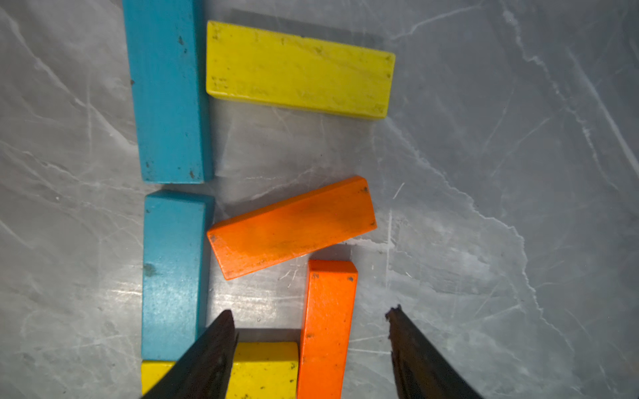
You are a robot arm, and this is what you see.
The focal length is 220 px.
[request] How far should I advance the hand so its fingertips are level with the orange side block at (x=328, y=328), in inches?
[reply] 1.1 in
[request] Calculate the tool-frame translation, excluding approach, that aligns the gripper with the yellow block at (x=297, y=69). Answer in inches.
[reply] left 0.3 in, then up 3.6 in
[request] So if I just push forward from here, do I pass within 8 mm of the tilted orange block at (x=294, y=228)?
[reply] no
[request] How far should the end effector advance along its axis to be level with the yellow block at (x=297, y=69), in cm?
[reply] 5.9 cm
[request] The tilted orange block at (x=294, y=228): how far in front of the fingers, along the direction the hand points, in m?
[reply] 0.041 m
